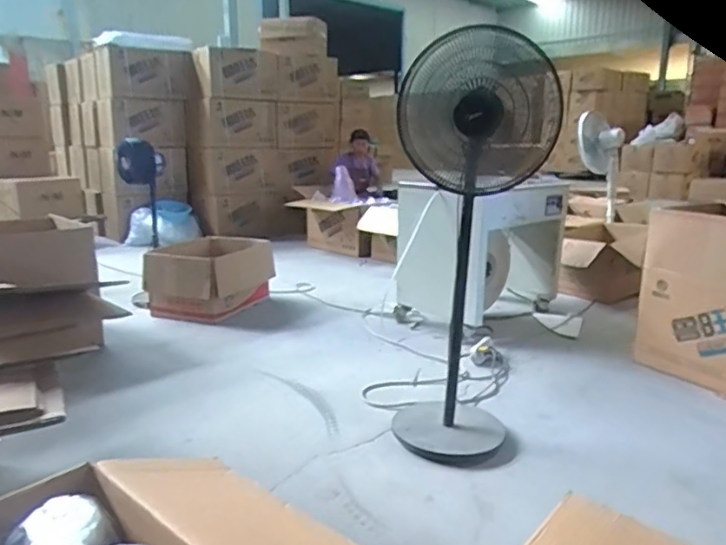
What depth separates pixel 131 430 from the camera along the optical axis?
1.699m

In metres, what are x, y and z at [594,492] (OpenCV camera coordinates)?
(0.648, 0.616, 1.611)

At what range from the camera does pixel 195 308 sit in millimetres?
2568

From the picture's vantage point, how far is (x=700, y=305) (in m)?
2.193

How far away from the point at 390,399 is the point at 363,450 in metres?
0.317

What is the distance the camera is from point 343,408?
1.933 metres

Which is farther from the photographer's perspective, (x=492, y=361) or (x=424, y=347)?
(x=424, y=347)

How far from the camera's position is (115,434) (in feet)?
5.507

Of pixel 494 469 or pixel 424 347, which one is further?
pixel 424 347

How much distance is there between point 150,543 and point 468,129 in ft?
3.920

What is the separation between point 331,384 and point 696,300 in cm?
142.8

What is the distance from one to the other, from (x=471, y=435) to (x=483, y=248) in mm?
948

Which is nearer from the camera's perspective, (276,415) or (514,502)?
(514,502)

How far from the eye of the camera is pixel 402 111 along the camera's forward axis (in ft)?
5.262

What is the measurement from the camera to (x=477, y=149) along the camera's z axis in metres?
1.579

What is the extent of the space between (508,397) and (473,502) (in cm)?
63.9

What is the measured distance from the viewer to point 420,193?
2499 mm

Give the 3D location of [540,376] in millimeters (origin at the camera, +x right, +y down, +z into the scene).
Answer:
(716, 418, 2320)

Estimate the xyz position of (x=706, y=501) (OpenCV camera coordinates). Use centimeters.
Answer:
(95.5, 63.6, 160.0)

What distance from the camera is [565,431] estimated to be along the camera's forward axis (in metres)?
1.887

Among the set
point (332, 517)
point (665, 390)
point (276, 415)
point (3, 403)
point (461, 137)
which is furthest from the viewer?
point (665, 390)

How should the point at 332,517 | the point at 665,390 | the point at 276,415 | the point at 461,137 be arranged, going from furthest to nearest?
the point at 665,390 → the point at 276,415 → the point at 461,137 → the point at 332,517

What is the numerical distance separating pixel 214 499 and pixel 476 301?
1726 mm
